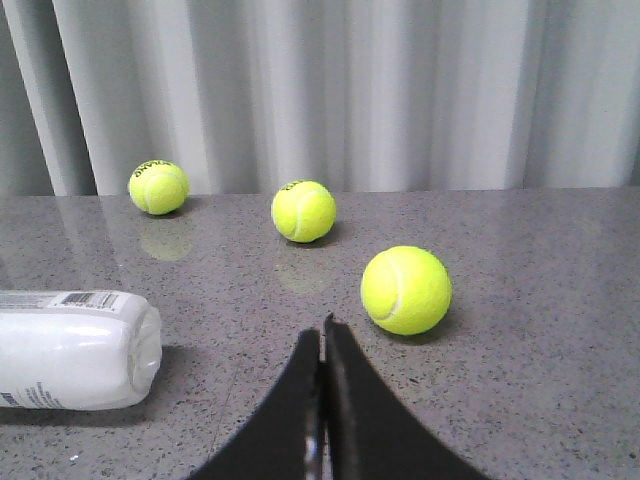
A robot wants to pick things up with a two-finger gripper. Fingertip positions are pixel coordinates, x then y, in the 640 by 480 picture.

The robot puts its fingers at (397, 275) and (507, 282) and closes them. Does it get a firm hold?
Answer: No

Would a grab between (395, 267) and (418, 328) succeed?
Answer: Yes

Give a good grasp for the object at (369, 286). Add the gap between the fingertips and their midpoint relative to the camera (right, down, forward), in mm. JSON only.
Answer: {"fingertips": [[354, 290], [460, 294]], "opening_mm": 79, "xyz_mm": [68, 49, 375]}

